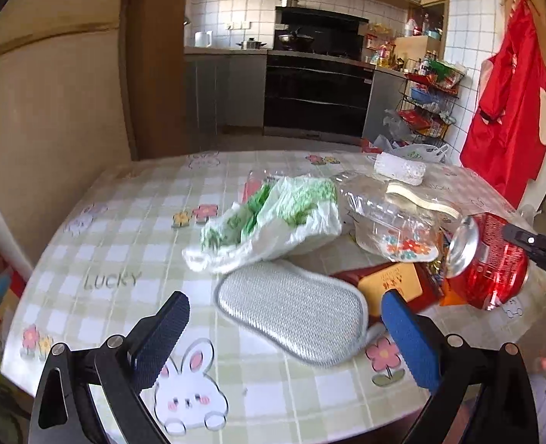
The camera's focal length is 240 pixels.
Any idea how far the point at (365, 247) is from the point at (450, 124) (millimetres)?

~1640 mm.

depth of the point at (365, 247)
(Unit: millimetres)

~264 mm.

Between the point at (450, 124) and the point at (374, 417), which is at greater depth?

The point at (450, 124).

